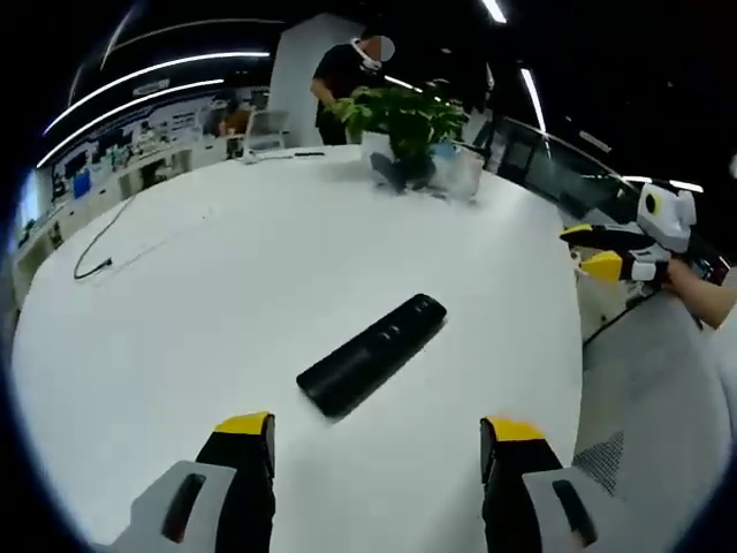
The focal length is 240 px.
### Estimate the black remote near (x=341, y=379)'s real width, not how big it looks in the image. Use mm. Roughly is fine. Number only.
40

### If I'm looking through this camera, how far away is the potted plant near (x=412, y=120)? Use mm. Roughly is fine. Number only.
492

